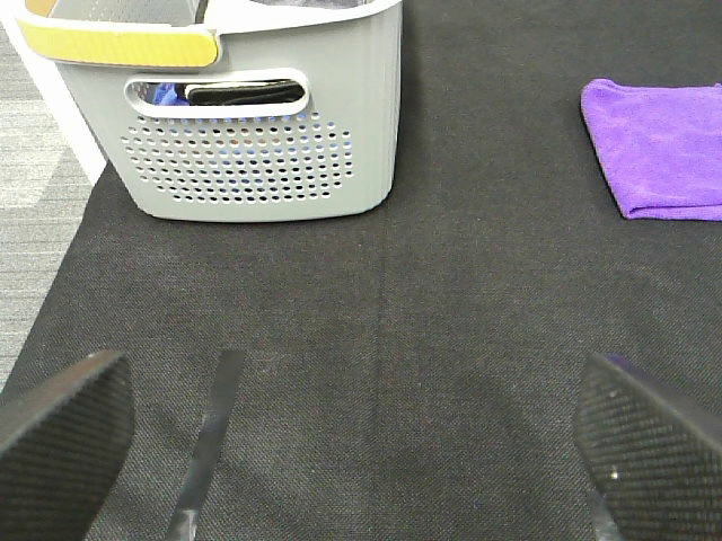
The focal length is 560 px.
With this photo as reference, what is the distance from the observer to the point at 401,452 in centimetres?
34.2

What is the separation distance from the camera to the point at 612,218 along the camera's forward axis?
455 mm

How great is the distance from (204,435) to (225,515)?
0.168 ft

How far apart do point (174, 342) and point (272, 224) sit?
4.93 inches

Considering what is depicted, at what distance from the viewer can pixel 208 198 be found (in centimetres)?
44.3

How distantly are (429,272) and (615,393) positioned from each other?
1.080 feet

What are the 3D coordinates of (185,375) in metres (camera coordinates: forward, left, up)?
(0.385, 0.119, -0.089)

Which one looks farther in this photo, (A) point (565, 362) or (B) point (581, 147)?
(B) point (581, 147)

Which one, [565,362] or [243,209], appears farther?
[243,209]

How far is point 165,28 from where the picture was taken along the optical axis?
324 mm

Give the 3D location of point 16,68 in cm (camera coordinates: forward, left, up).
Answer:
(174.7, 106.5, 55.3)

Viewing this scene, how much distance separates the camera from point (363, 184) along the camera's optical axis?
0.44 meters

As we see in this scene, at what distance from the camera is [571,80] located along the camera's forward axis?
570 mm

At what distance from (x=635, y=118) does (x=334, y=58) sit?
312 mm

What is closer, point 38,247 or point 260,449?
point 260,449

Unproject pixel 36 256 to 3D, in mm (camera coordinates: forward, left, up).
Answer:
(1299, 745, -24)

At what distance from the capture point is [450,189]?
48.2 centimetres

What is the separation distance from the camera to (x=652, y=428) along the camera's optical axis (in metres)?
0.09

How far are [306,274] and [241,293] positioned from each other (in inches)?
2.01

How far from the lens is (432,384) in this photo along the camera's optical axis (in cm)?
37.0

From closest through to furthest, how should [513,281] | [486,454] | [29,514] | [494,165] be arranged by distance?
1. [29,514]
2. [486,454]
3. [513,281]
4. [494,165]

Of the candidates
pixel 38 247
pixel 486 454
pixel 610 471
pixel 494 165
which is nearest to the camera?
pixel 610 471

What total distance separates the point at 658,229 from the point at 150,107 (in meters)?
0.39
